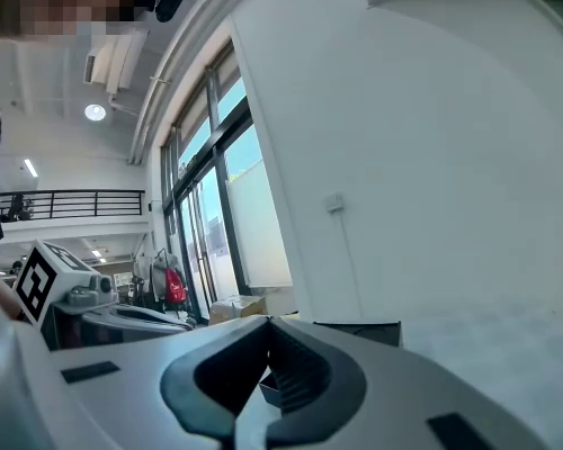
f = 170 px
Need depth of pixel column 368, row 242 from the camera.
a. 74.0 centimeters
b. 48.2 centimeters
a. 74.0 centimeters
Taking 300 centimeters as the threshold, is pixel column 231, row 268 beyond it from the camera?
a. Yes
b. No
b. No
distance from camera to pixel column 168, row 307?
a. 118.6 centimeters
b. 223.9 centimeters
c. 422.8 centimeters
b. 223.9 centimeters
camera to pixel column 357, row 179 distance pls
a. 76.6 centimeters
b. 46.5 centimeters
a. 76.6 centimeters
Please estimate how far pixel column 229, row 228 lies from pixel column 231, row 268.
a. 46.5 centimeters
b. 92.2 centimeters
a. 46.5 centimeters
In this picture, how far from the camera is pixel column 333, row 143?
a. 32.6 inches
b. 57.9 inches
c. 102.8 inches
a. 32.6 inches
